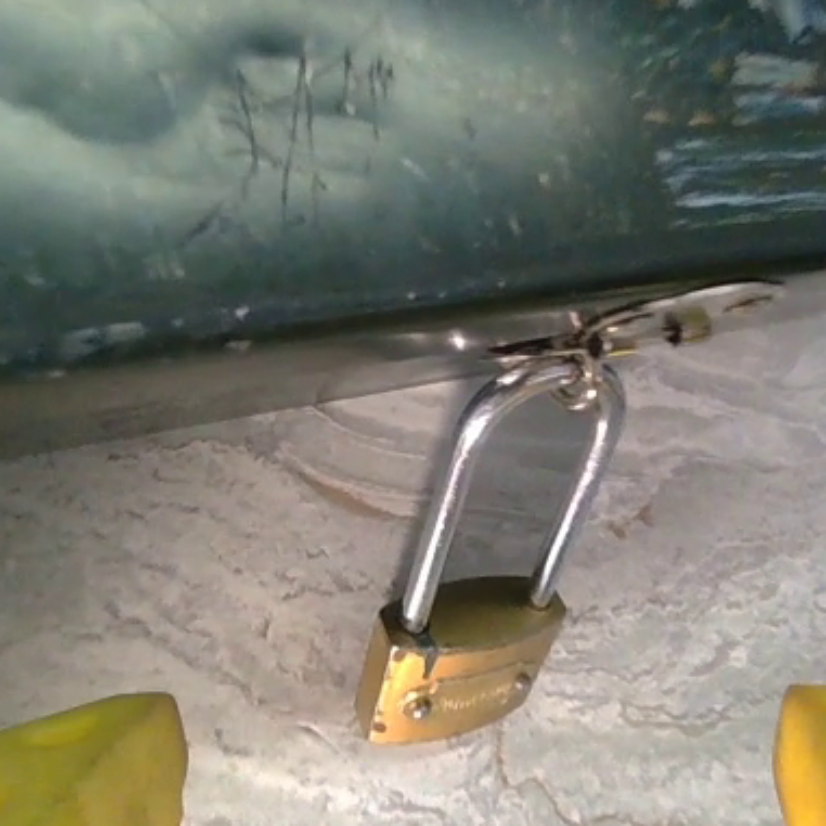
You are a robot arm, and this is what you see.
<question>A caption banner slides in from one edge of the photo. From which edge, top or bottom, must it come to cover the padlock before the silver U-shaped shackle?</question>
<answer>bottom</answer>
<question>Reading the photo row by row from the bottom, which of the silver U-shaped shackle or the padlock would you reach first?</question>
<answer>the padlock</answer>
